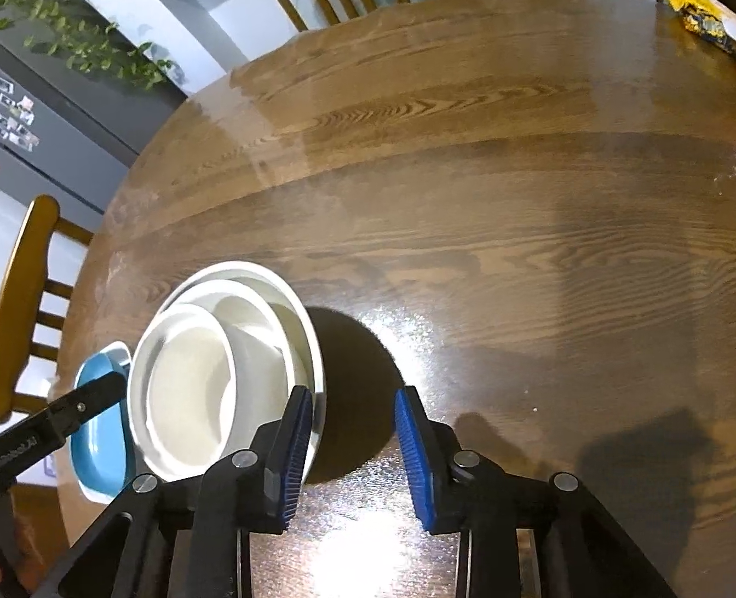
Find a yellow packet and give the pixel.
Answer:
(700,16)

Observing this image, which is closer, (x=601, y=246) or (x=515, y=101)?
(x=601, y=246)

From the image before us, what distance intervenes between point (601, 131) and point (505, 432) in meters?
0.21

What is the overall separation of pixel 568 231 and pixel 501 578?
0.18 metres

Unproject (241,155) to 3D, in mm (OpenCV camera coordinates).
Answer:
(-131, -152, 313)

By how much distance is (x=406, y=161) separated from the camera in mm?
226

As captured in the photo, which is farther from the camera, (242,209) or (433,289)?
(242,209)

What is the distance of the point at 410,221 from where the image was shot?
207 mm

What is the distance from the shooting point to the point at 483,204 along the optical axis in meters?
0.19

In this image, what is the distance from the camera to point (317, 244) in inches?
8.99

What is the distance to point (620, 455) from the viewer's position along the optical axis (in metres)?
0.12

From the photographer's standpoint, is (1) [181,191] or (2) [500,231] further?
(1) [181,191]

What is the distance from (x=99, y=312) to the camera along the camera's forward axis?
1.096 feet

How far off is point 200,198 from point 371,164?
0.19 metres

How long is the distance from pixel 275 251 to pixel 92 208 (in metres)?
1.51

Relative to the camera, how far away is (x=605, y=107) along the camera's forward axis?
182mm

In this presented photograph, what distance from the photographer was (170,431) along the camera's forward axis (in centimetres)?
15.0

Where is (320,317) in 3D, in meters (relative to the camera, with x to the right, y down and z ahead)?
(-0.030, 0.012, 0.207)
